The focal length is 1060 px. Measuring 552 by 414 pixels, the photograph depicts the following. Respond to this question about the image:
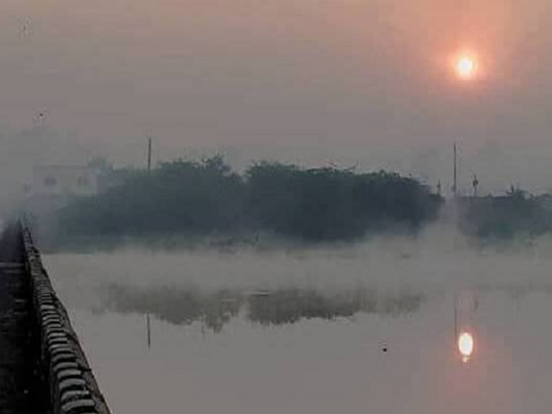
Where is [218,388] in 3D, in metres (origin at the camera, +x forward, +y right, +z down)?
(19.54, -1.05, 3.33)

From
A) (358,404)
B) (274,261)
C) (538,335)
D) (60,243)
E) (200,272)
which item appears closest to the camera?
(358,404)

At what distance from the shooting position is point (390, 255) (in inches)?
2516

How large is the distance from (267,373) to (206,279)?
2380cm

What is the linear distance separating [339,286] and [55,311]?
25810 millimetres

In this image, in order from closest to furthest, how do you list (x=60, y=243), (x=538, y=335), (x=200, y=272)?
(x=538, y=335) < (x=200, y=272) < (x=60, y=243)

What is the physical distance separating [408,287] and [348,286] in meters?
2.30

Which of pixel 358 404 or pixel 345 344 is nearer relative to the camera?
pixel 358 404

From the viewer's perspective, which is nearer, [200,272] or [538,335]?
[538,335]

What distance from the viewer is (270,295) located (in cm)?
3640

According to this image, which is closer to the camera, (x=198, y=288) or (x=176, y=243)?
(x=198, y=288)

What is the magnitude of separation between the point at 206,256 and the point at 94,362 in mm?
41454

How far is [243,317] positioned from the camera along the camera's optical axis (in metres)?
30.0

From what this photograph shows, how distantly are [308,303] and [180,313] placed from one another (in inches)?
173

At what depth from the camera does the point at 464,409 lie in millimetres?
17255

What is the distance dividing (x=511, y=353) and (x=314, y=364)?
16.5 feet

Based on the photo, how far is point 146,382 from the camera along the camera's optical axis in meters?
20.4

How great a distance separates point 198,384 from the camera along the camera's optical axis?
20.0 metres

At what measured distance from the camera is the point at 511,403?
59.0ft

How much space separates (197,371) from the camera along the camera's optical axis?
21.4 m

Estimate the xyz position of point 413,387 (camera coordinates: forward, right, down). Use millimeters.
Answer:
(19252, 2469, 3241)

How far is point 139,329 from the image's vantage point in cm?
2797

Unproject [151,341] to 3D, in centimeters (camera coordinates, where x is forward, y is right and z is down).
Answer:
(2582, -303, 328)
